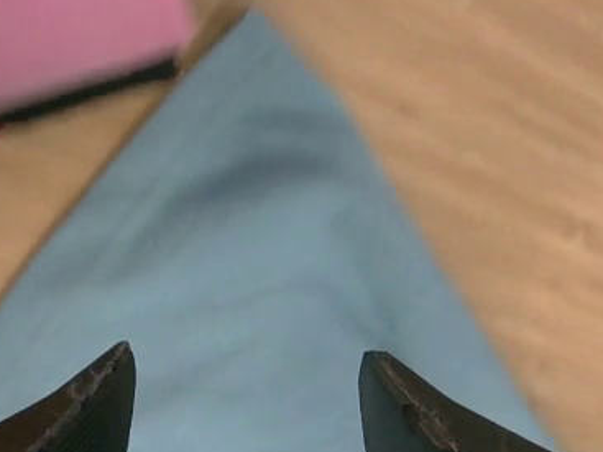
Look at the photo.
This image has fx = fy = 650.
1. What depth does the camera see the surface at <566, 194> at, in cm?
Estimated at 29.1 cm.
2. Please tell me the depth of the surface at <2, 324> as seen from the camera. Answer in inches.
The camera is 9.1 in from the surface at <2, 324>.
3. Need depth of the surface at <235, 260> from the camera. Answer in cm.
Approximately 25.3 cm.
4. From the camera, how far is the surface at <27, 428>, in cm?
Looks like 9.1 cm.
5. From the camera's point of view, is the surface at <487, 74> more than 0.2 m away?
yes
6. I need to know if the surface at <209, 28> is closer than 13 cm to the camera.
no
